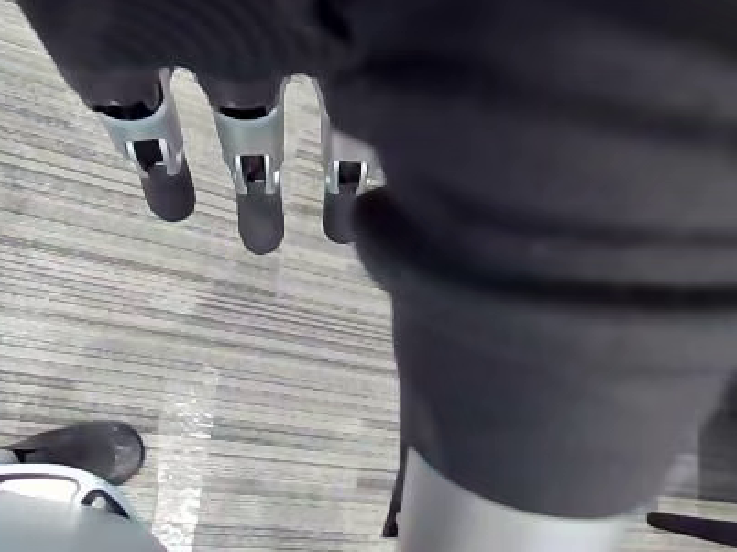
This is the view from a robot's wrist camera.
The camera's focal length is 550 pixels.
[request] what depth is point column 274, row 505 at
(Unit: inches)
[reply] 21.5 inches
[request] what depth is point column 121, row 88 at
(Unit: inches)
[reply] 3.7 inches
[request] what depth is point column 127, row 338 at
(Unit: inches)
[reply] 20.0 inches
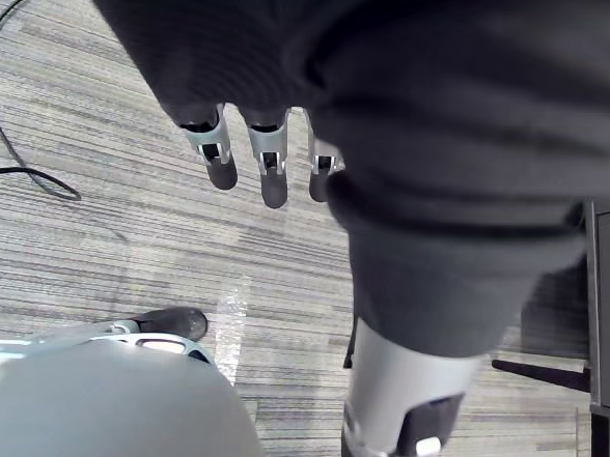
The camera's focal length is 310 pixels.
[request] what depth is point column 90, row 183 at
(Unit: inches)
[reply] 19.6 inches
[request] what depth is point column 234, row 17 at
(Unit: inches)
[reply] 2.2 inches
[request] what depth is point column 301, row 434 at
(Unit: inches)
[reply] 22.0 inches
